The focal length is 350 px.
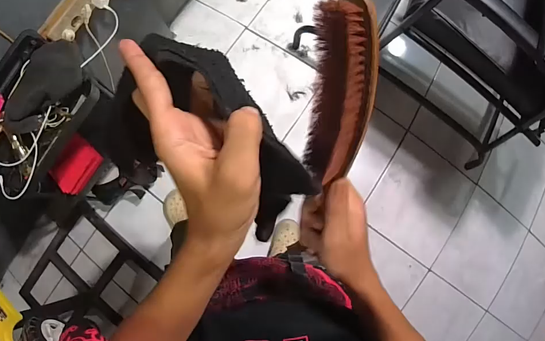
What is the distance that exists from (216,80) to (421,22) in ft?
2.621

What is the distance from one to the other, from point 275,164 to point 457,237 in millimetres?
1299

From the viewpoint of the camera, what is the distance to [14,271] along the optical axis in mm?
1283

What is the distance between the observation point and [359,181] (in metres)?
1.284

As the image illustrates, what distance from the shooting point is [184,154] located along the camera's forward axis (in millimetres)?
207

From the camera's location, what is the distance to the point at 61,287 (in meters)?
1.252

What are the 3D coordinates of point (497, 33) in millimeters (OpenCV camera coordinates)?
(603, -319, 727)

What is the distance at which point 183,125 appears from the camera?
0.214 m

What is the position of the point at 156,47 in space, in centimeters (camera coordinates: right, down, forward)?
(-7.7, -8.3, 21.9)

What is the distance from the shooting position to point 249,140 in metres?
0.191

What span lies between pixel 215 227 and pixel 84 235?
1.349m

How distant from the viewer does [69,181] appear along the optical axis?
97.3cm

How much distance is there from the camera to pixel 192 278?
0.244 meters

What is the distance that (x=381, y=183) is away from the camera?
1291 millimetres

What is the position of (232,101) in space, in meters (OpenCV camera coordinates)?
(-0.025, -0.043, 0.220)
